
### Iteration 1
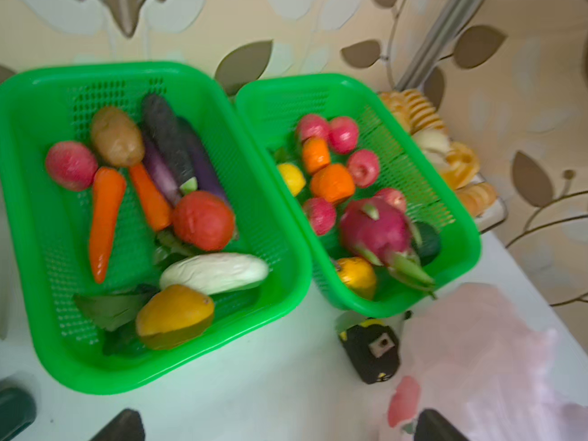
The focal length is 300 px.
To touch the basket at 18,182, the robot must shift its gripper two hundred fifty-six millimetres to the left, fifteen millimetres up and two hundred thirty-six millimetres forward.

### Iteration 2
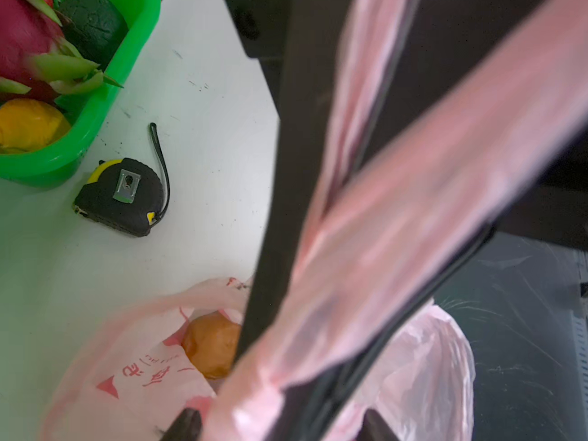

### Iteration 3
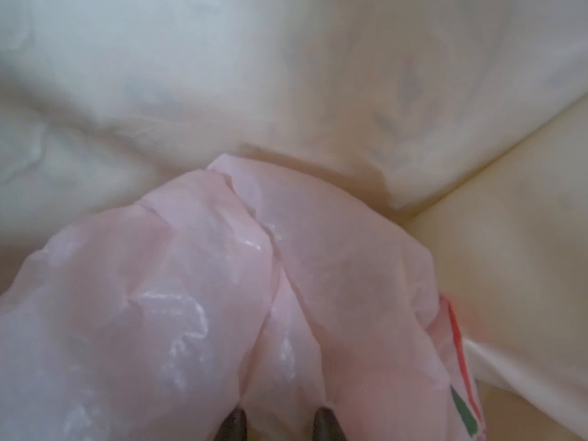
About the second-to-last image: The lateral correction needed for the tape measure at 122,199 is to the left.
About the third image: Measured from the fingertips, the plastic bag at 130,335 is fifty-two millimetres away.
